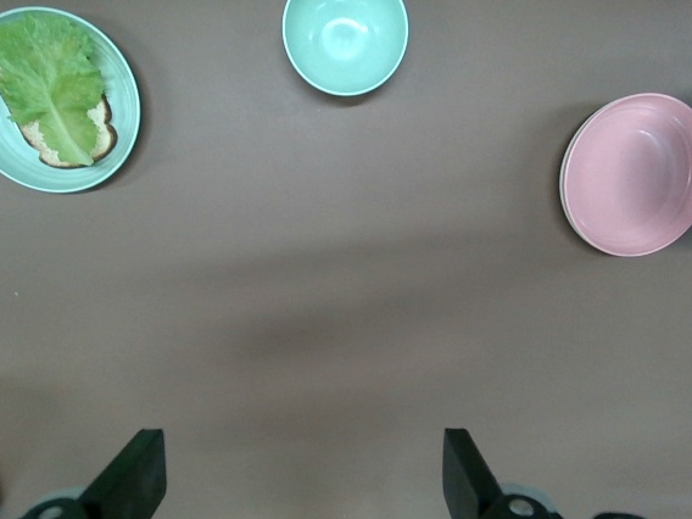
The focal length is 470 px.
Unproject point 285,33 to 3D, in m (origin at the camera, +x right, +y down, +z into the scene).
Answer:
(-0.066, -0.246, 0.510)

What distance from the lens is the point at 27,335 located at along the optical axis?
0.597 metres

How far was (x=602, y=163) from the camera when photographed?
1.955 feet

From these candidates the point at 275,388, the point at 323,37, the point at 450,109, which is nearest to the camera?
the point at 323,37

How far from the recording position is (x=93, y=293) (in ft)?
1.943

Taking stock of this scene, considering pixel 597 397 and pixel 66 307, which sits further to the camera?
pixel 597 397

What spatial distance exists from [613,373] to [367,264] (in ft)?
1.267

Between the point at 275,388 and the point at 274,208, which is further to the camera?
the point at 275,388

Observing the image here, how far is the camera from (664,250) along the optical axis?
2.086ft

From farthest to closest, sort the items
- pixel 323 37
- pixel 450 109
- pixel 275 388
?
pixel 275 388 > pixel 450 109 > pixel 323 37

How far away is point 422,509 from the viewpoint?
0.692 meters

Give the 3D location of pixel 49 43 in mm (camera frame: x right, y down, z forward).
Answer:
(-326, -238, 507)

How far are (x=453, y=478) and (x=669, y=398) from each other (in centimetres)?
71.3

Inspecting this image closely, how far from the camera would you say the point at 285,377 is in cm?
63.3

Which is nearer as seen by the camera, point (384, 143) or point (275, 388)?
point (384, 143)

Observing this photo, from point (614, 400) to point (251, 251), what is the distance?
55.2cm

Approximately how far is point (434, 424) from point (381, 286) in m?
0.216

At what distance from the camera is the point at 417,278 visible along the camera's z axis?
2.031 ft

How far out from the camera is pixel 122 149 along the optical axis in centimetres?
54.7

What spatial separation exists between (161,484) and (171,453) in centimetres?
57.0

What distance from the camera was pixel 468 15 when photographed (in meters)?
0.557

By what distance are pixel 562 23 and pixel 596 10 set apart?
43 mm

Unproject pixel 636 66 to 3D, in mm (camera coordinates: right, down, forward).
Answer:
(356, -237, 583)
